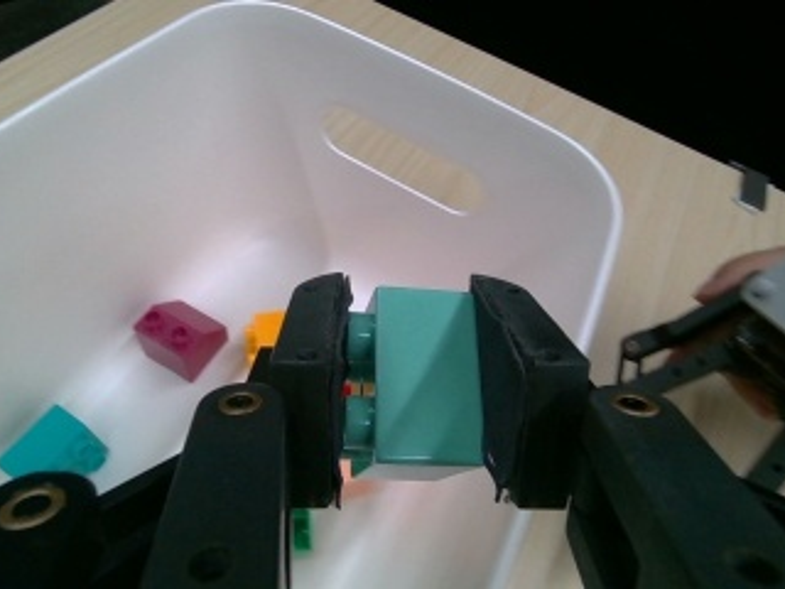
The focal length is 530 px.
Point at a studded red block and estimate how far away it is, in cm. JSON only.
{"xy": [180, 337], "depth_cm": 25.8}
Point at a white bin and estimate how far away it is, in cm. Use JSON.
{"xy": [165, 187], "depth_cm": 24.5}
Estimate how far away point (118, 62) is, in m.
0.19
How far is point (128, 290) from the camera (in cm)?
26.1
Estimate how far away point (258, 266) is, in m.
0.32
